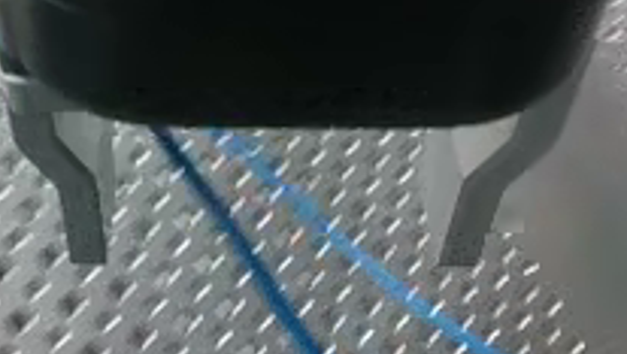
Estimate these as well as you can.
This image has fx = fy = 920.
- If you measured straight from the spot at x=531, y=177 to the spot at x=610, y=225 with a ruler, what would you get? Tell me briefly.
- Around 47 millimetres, point to point.
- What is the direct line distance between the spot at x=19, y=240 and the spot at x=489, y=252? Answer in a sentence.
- The distance is about 211 millimetres.
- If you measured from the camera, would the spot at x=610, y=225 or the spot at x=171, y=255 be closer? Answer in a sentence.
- I'd say the spot at x=171, y=255.
